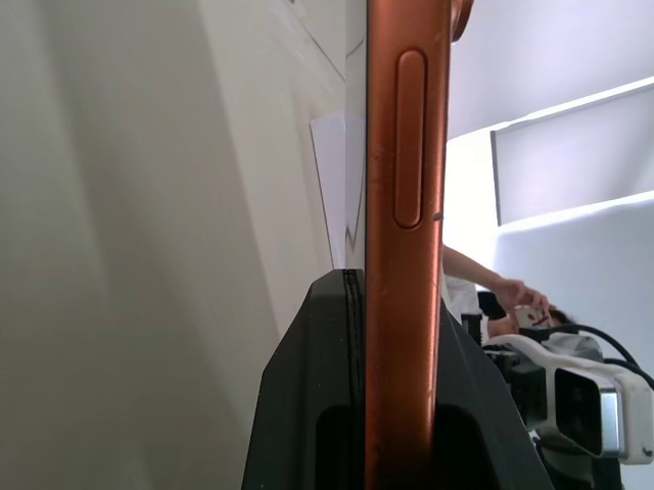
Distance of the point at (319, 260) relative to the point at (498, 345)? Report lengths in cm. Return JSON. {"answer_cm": 16.4}
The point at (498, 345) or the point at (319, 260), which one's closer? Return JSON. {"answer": "point at (319, 260)"}
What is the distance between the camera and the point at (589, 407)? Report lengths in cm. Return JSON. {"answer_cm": 22.9}
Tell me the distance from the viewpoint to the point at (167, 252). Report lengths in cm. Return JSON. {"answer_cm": 11.0}
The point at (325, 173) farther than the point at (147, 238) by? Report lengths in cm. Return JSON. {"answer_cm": 15.4}
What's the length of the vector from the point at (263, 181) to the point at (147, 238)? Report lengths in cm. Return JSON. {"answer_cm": 7.9}
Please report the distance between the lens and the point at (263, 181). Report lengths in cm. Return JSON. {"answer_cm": 17.7}
